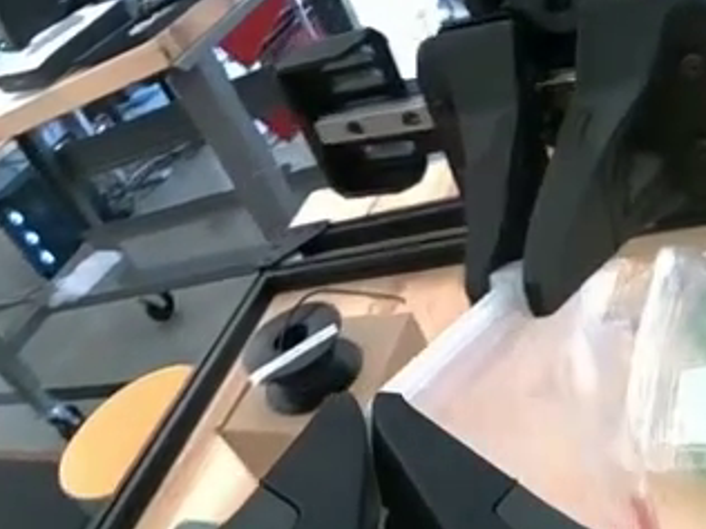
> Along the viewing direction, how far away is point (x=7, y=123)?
127.4 centimetres
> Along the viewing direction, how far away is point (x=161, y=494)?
50.6 centimetres
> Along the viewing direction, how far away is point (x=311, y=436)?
8.7 centimetres
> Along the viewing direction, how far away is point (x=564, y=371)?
17.8 centimetres
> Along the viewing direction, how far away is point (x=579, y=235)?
16.2 centimetres
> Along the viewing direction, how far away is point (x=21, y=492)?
211.1 centimetres
